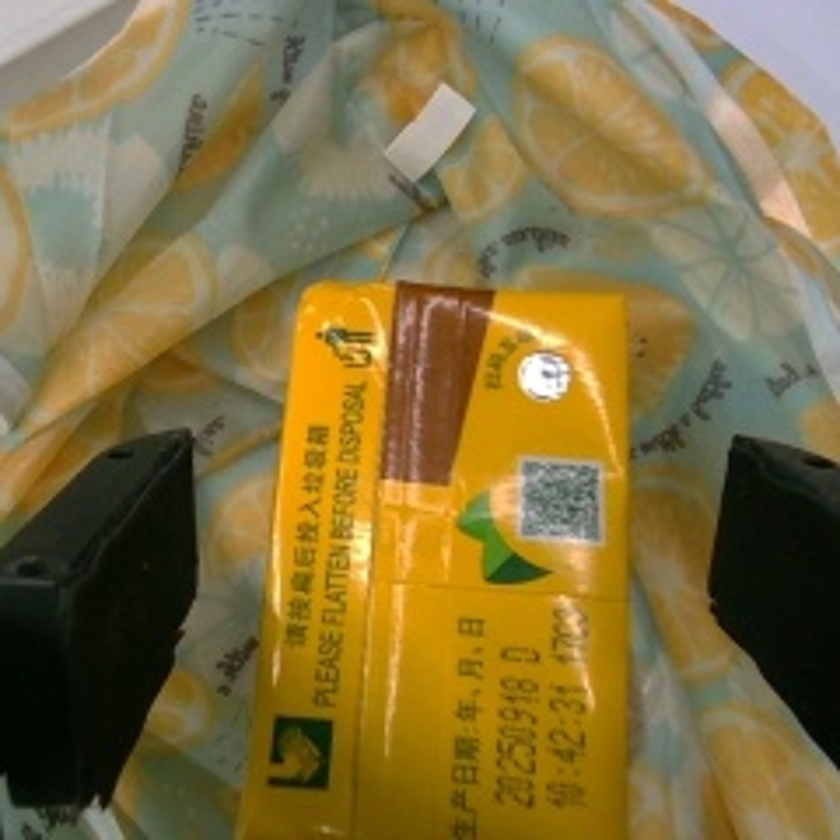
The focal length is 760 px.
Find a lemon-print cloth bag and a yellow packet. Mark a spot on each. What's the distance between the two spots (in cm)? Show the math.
Lemon-print cloth bag: pixel (64, 320), depth ≈ 14.2 cm
Yellow packet: pixel (439, 719), depth ≈ 7.9 cm
Gap in the image plane ≈ 8.2 cm
Depth gap = 14.2 - 7.9 = 6.3 cm
Distance = sqrt(gap in the image plane^2 + depth gap^2) = sqrt(8.2^2 + 6.3^2) = 10.3 cm
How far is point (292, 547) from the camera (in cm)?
8.3
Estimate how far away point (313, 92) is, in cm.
16.7
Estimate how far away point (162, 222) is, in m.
0.152
